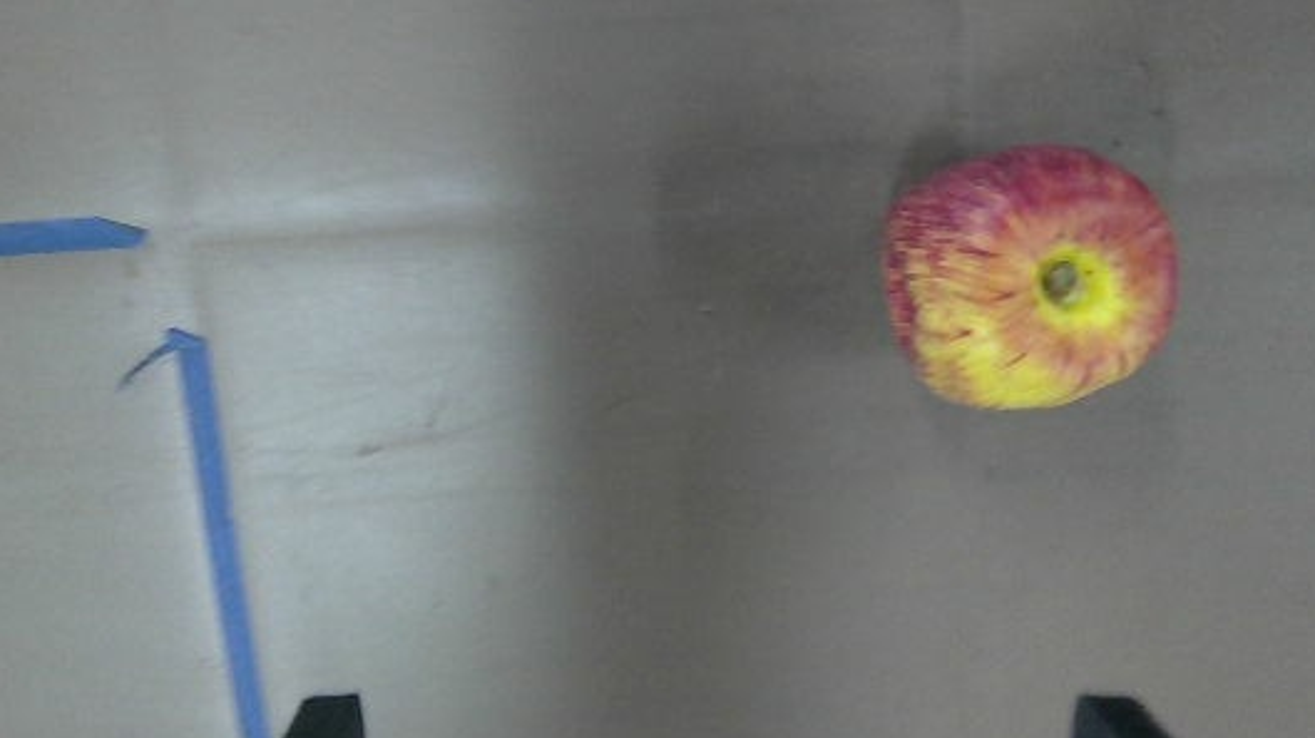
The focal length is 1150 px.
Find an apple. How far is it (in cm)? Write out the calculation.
Position in the image: (1030, 257)
Opposite edges: (886, 285), (1176, 268)
Size in the image = sqrt((1176 - 886)^2 + (285 - 268)^2) = 290 px
True size: about 8.0 cm
Depth = focal length * true size / size in the image = 1150 * 8.0 / 290 = 31.7 cm
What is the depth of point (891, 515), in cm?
42.3
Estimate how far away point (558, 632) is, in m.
0.438
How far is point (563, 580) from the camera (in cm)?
43.4
